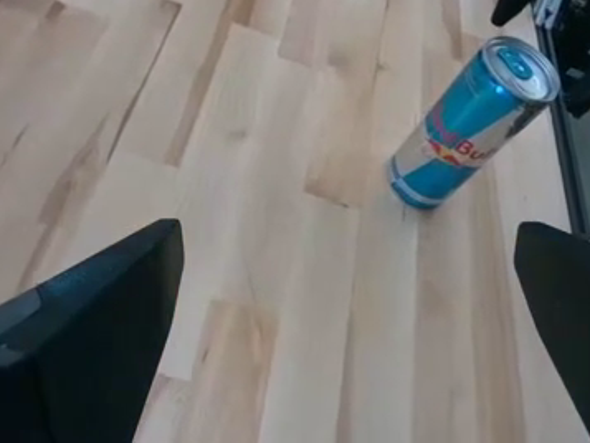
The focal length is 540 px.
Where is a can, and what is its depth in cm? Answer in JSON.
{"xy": [504, 86], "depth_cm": 31.1}
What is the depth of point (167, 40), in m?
0.42
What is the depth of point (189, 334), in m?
0.30
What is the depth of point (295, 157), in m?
0.40
